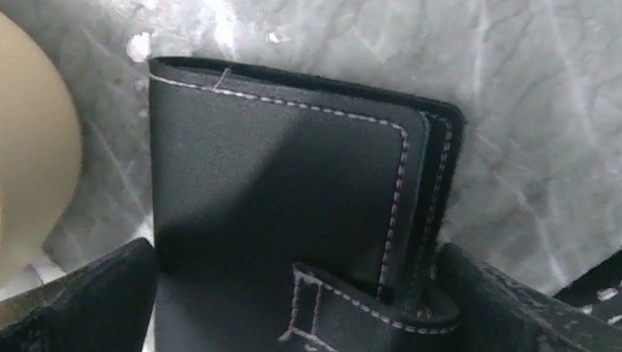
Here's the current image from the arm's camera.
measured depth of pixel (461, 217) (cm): 14.5
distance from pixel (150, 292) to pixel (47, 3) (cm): 8.5
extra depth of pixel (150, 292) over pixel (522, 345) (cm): 5.3
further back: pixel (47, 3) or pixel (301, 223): pixel (47, 3)
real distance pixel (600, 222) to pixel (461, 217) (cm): 3.7
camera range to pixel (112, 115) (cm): 15.4
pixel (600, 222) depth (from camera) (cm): 13.9
